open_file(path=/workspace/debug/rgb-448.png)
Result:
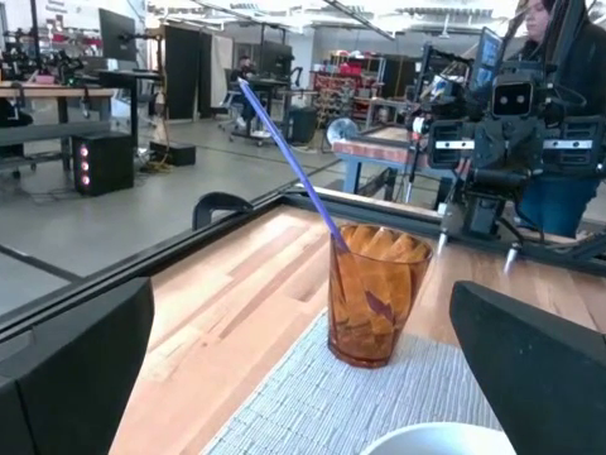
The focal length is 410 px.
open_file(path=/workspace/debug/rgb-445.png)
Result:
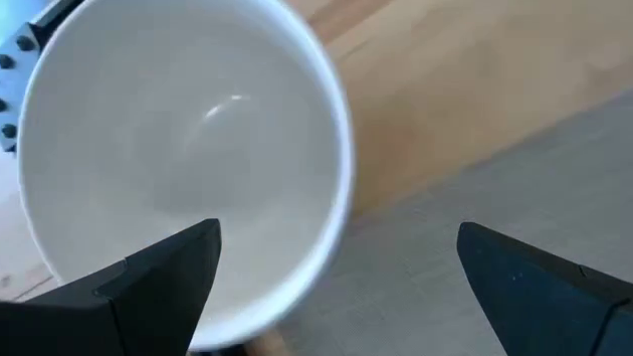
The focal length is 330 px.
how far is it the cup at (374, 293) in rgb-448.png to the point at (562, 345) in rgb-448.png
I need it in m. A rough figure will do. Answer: 0.3 m
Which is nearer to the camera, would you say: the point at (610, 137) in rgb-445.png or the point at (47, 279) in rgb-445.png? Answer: the point at (610, 137) in rgb-445.png
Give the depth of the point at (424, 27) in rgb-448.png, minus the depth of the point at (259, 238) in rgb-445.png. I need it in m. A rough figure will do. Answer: 4.6 m
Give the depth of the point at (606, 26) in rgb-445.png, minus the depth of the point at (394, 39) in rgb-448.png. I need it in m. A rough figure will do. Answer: -4.7 m
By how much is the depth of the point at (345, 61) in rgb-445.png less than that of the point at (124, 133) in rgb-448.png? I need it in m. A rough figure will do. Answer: 3.4 m
